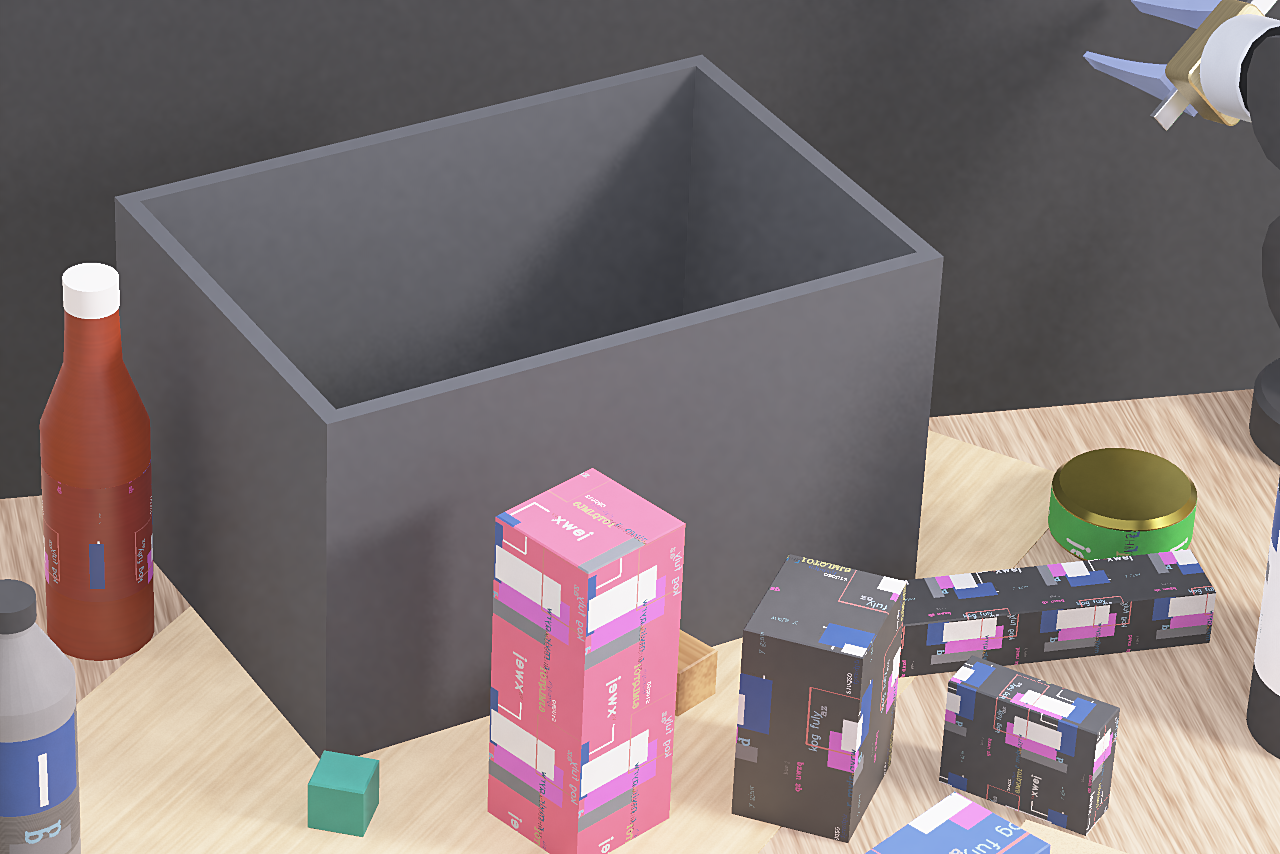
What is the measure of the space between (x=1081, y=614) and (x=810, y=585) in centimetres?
21.7

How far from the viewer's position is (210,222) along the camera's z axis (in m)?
2.577

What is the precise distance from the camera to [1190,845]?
8.053 feet

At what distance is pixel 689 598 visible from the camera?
2560 mm

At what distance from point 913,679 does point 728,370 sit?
218 mm

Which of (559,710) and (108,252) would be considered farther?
(108,252)

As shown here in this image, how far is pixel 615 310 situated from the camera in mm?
2766

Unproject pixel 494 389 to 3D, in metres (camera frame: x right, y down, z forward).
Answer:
(-0.076, -0.020, 2.409)

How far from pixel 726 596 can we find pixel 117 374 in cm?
36.6

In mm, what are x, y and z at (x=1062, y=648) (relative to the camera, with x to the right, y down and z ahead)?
(238, 125, 2586)

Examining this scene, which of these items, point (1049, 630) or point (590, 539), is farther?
point (1049, 630)

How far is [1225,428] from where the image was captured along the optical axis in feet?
9.200

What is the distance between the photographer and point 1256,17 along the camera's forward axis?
110.39 inches

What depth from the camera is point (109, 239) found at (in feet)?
9.592

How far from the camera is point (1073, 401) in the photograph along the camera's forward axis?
10.368 feet

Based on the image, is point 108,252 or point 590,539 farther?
point 108,252

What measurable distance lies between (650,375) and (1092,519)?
0.331 m
